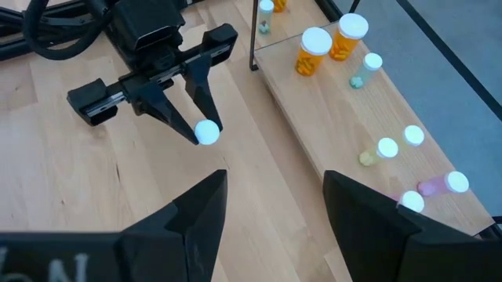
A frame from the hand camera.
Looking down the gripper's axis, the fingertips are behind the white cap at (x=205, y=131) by 15.4 cm.
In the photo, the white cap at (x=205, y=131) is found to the left of the gripper.
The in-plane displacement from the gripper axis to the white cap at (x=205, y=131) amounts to 5.8 cm to the left and 3.3 cm down.
